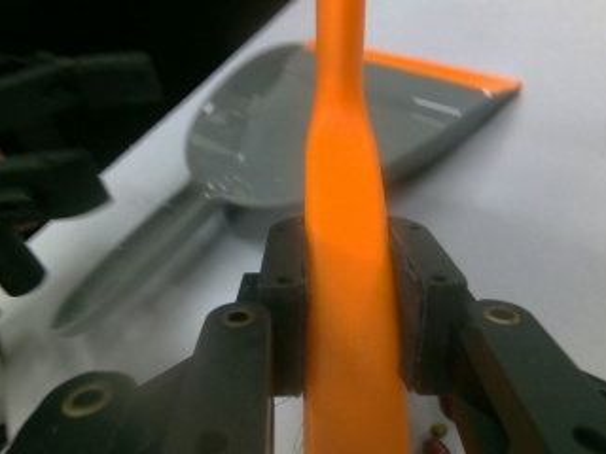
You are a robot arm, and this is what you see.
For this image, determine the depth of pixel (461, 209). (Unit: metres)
I'd say 0.187 metres.
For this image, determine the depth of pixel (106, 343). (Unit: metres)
I'd say 0.240 metres.
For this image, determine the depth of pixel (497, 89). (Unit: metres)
I'd say 0.210 metres.
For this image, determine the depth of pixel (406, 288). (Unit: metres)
I'd say 0.080 metres.
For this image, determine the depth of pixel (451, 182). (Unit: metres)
I'd say 0.198 metres.
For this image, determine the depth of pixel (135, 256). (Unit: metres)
I'd say 0.212 metres.
